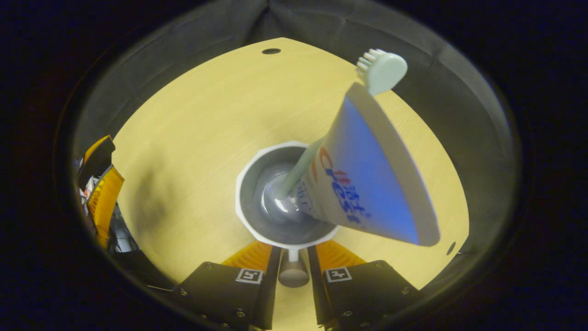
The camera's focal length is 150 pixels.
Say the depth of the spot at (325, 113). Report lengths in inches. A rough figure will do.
About 9 in
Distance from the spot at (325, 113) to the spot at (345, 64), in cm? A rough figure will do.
About 22 cm
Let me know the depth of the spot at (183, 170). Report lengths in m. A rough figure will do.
About 0.20 m
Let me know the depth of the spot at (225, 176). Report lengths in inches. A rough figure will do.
About 8 in
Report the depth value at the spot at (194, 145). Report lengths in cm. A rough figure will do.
About 21 cm
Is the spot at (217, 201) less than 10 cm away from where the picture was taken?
No
